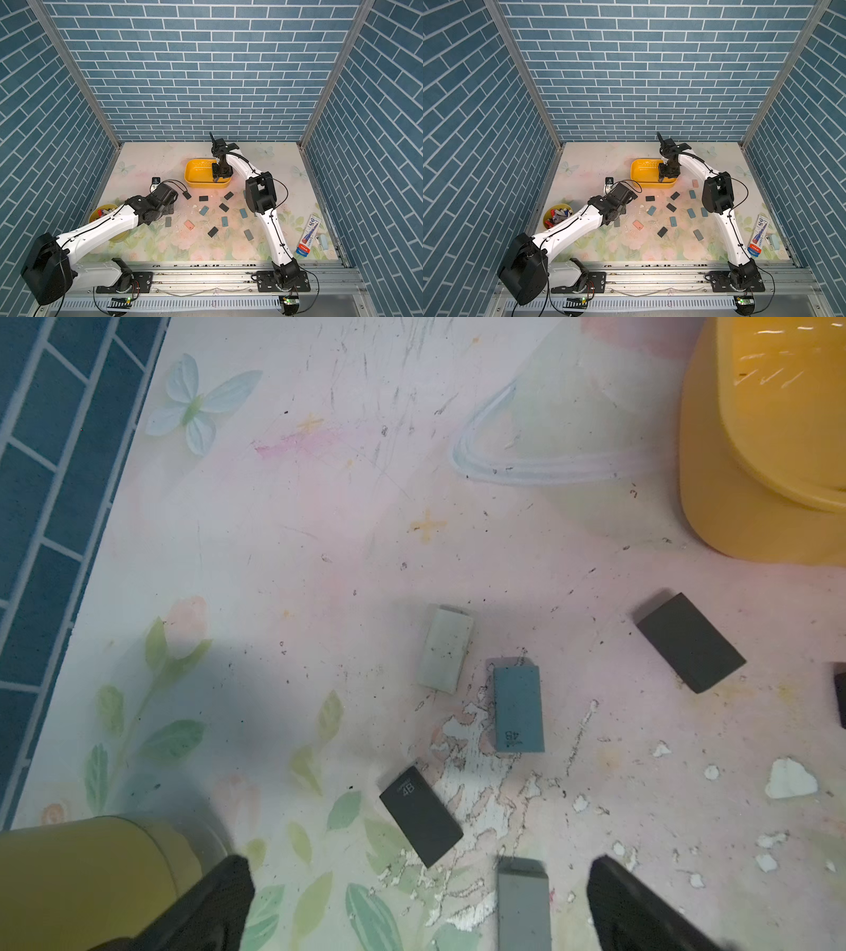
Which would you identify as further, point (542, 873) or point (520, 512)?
point (520, 512)

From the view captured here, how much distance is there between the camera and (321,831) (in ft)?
0.677

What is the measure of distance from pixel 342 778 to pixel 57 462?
390 millimetres

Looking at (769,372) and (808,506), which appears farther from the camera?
(769,372)

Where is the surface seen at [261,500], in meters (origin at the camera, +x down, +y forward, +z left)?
(-0.096, 0.280, 0.126)

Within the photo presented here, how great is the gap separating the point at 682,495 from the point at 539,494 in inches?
2.99

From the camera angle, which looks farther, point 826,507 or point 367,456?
point 367,456

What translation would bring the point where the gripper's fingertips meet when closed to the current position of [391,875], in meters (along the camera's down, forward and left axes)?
(0.072, 0.100, 0.017)

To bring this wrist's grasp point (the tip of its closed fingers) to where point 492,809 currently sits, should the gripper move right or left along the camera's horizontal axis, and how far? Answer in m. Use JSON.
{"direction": "right", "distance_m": 0.038}

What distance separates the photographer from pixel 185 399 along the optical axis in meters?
0.332

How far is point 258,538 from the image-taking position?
0.272 meters

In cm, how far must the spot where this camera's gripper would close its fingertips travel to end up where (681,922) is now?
5.7

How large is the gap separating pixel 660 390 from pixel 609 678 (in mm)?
175

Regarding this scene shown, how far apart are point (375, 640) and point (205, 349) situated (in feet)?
1.066

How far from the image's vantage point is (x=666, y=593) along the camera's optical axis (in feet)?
0.649

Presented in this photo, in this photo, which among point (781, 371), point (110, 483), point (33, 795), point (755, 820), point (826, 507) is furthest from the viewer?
point (110, 483)

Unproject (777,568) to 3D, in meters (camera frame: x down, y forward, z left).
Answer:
(-0.032, 0.189, -0.187)

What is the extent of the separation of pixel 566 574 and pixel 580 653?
4.6 cm

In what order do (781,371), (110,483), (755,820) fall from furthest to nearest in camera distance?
1. (110,483)
2. (781,371)
3. (755,820)

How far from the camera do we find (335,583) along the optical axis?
0.246 m

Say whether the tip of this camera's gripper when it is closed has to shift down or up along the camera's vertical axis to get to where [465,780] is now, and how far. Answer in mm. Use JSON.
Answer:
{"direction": "down", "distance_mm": 23}

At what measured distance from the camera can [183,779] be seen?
0.235 m

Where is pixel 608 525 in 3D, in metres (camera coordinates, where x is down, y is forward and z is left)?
(-0.059, 0.214, -0.110)

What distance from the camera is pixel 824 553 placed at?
16.2cm

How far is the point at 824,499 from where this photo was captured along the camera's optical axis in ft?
0.433

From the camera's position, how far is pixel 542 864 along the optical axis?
178 millimetres

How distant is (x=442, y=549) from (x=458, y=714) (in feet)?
0.331
